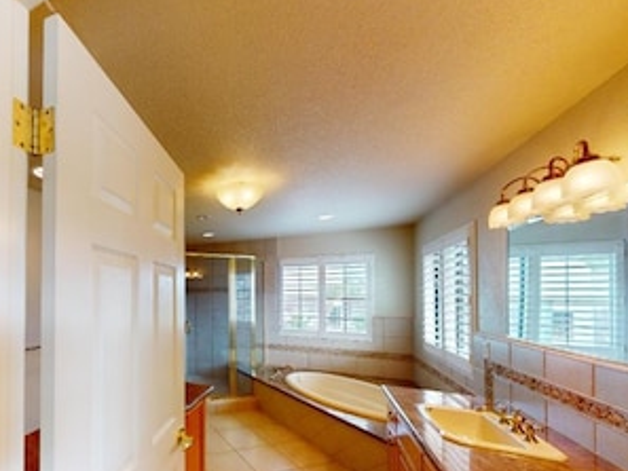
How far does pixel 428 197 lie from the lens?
375 cm

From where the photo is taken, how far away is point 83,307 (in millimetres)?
653

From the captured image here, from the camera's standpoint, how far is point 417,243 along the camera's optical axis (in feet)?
15.5

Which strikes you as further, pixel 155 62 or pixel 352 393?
pixel 352 393

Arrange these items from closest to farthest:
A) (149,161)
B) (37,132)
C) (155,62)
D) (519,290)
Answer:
(37,132) < (149,161) < (155,62) < (519,290)

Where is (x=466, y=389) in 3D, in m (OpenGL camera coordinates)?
(0.95, -1.15, -3.29)

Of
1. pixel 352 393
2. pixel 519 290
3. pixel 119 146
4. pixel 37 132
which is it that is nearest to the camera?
pixel 37 132

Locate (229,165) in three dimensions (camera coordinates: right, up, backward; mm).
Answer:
(-602, 442, -2519)

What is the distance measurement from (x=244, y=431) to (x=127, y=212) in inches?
130

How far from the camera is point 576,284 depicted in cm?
210

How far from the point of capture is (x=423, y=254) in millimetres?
4407

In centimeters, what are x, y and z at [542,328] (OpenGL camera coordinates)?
(92, -46, -226)

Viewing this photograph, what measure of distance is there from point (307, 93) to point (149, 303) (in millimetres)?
1202

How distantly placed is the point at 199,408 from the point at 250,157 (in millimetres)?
1520

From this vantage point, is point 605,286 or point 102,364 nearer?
point 102,364

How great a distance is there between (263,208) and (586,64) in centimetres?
221

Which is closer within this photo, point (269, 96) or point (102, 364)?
point (102, 364)

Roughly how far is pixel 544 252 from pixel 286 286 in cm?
305

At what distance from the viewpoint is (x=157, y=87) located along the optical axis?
5.13 feet

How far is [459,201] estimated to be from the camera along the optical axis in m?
3.59

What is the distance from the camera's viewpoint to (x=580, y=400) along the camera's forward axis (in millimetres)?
1917

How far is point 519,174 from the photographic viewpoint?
270 centimetres

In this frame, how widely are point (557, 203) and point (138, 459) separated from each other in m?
1.98
